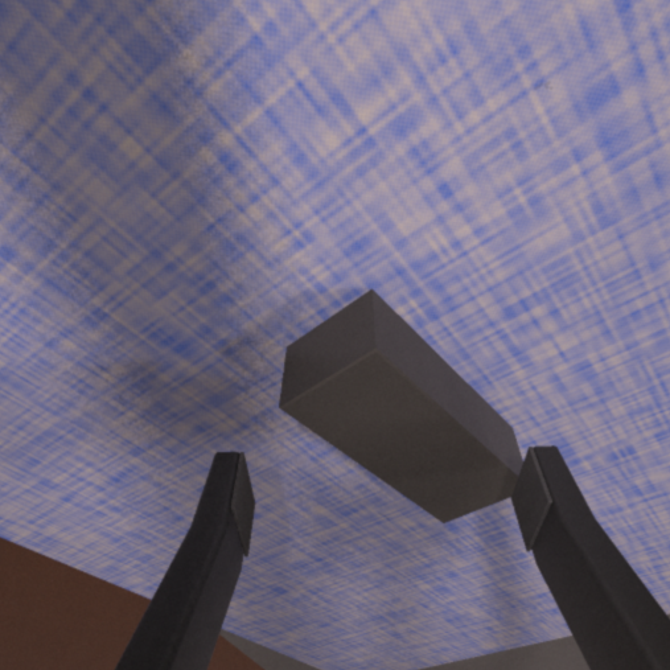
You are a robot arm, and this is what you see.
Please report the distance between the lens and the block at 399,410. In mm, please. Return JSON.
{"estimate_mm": 133}

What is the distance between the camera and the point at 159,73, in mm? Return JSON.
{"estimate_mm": 104}

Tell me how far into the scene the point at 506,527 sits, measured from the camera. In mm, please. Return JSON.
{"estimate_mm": 220}

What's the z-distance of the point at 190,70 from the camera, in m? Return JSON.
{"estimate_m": 0.104}

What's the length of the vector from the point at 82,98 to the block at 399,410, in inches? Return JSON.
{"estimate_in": 4.0}

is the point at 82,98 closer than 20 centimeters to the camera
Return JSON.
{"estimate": true}

